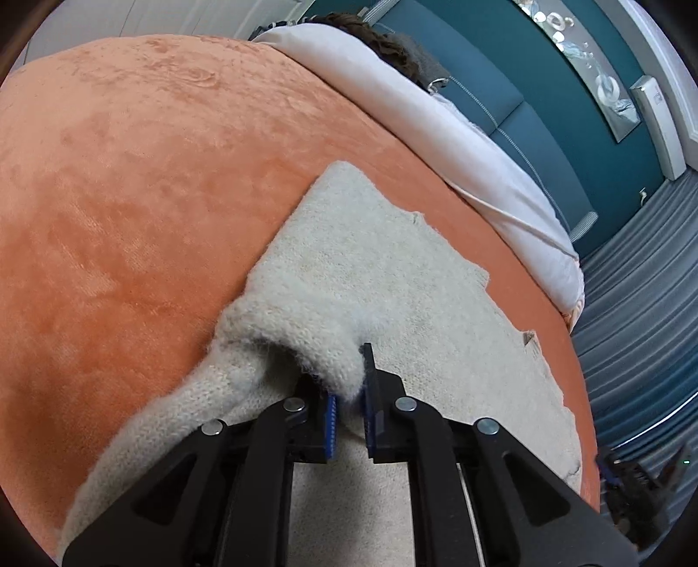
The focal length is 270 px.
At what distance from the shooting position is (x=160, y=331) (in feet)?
0.265

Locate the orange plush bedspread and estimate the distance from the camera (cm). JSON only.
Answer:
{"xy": [131, 196], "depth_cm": 9.5}

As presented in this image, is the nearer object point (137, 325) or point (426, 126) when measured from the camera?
point (137, 325)

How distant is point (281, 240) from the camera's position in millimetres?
142

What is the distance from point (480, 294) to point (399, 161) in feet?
0.876

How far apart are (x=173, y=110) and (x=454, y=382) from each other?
0.294m

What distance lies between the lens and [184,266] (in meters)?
0.101

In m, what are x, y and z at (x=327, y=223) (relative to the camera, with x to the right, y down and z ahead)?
(-0.015, -0.040, 0.178)

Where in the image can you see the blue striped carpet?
(646, 305)

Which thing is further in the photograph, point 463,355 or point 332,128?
point 332,128

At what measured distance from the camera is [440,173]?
60.1 centimetres

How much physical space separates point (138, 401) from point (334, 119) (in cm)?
39.8

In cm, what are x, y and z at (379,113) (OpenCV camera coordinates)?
(6.9, -38.8, 52.7)

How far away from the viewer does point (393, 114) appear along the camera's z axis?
1.716ft

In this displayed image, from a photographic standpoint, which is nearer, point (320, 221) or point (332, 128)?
point (320, 221)

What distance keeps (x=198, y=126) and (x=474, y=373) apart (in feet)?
0.943

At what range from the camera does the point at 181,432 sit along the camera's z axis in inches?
2.45

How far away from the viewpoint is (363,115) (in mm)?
489

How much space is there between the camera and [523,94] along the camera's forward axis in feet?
3.412
